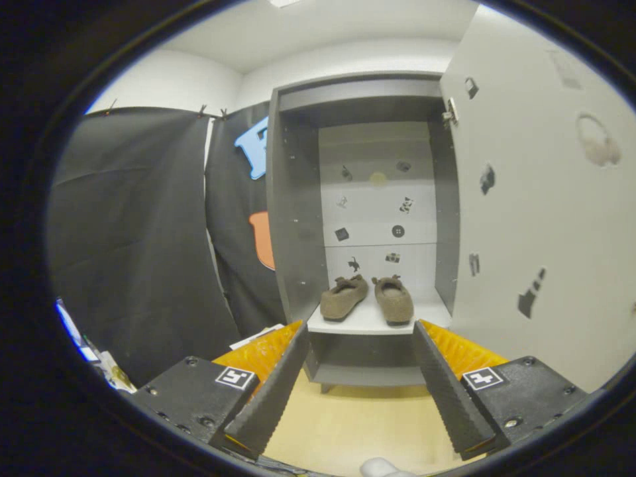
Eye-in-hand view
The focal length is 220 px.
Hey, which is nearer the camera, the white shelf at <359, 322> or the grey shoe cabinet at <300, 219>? The white shelf is nearer.
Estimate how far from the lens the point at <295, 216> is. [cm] Around 53.4 cm.
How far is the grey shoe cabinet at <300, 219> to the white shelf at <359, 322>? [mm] Close to 327 mm.
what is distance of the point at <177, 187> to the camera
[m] About 0.868 m from the camera.
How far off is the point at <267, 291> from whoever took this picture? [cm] Estimated at 98.6 cm.
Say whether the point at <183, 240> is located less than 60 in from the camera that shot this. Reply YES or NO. YES
